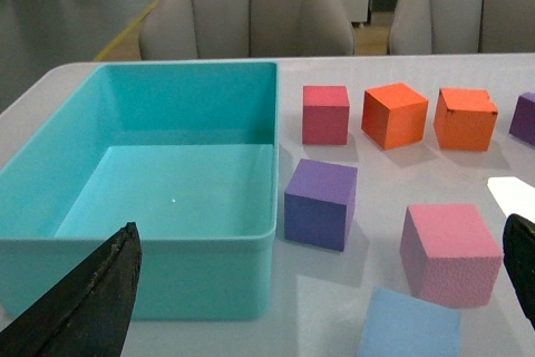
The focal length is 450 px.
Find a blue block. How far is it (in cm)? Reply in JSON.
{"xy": [409, 347], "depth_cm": 27.6}
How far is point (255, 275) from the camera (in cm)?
32.8
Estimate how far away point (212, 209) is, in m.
0.486
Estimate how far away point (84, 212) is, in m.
0.486
